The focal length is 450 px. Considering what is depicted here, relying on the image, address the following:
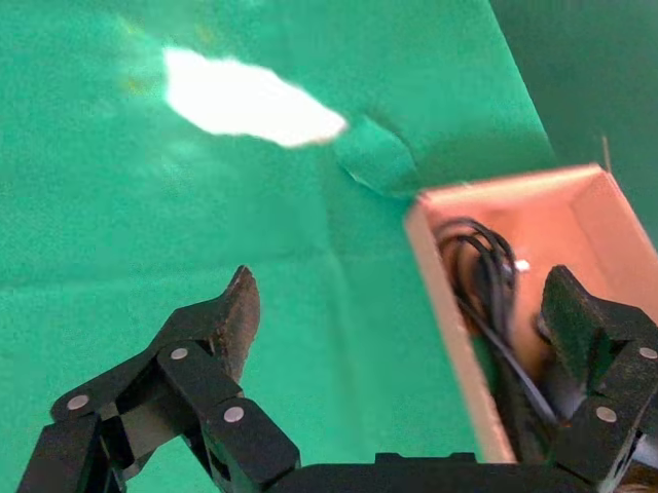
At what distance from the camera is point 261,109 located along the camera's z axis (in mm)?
409

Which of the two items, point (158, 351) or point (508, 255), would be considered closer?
point (158, 351)

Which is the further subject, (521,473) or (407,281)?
(407,281)

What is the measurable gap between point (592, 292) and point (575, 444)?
1.163ft

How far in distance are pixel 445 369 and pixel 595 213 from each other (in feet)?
0.664

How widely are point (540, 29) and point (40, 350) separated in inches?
59.86

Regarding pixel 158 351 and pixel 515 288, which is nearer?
pixel 158 351

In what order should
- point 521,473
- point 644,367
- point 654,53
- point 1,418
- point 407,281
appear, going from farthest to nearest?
point 654,53 → point 407,281 → point 1,418 → point 644,367 → point 521,473

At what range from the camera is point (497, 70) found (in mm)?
482

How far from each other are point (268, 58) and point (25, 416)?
345mm

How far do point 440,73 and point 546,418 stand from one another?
13.78 inches

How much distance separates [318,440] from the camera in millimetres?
295

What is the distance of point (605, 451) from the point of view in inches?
2.66

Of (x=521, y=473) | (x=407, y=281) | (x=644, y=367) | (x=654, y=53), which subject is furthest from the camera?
(x=654, y=53)

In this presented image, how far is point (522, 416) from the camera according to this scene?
0.957 feet

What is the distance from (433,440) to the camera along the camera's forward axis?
1.001 feet

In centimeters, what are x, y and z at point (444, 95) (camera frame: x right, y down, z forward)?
(12.0, -15.6, 45.3)

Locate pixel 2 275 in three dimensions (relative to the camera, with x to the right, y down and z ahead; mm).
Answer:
(-214, 19, 313)

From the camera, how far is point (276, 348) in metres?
0.318

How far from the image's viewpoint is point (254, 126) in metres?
0.399

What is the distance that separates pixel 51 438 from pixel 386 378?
0.857 ft

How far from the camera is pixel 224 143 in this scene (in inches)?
15.21

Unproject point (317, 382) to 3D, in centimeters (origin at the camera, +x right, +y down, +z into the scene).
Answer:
(-0.7, 9.4, 31.1)
